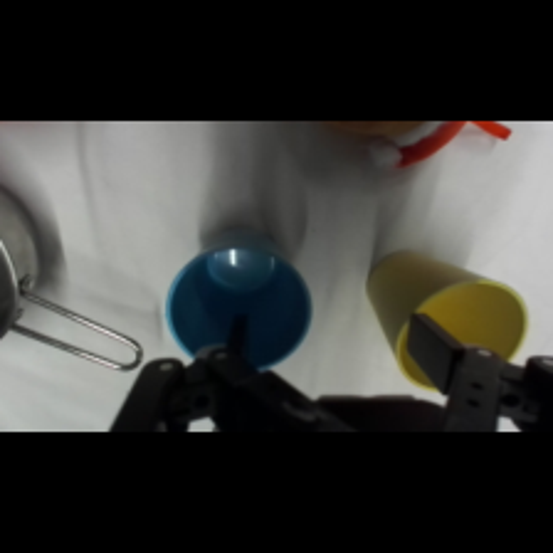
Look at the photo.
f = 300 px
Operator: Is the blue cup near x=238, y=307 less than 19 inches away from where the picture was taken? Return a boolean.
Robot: True
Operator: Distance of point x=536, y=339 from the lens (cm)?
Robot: 29
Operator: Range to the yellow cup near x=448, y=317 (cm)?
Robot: 23
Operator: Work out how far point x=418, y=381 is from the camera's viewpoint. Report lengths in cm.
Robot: 19
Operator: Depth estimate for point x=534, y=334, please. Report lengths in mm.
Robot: 283
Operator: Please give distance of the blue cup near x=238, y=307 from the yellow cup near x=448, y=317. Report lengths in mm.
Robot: 165
